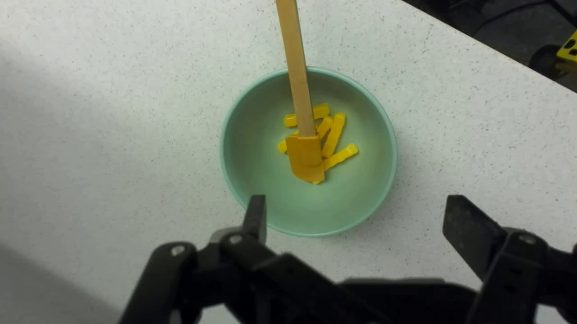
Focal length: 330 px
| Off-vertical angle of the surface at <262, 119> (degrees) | 32 |
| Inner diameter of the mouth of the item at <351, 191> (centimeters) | 15.8 |
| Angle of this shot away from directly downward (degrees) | 21 |
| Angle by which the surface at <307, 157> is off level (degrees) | 28 |
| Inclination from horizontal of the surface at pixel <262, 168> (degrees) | 60 |
